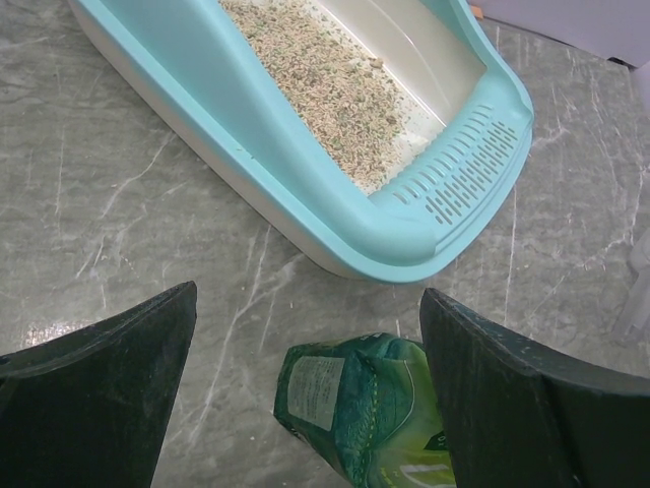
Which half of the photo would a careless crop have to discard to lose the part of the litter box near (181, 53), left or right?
left
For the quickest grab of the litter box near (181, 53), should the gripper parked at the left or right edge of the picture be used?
left
